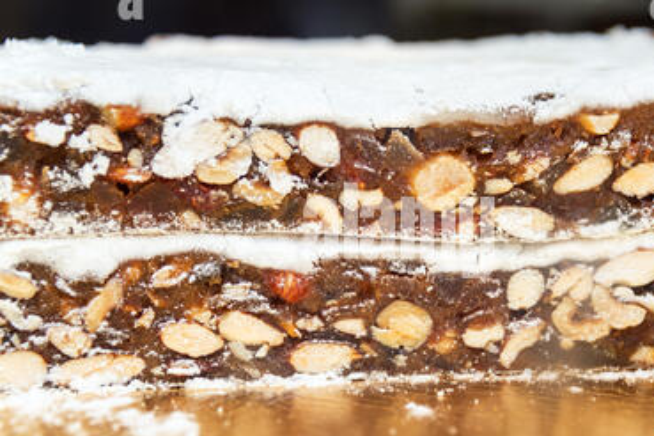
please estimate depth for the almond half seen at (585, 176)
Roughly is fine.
313 millimetres
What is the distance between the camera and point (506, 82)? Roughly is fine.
310 millimetres
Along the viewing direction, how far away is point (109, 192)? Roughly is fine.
303 millimetres
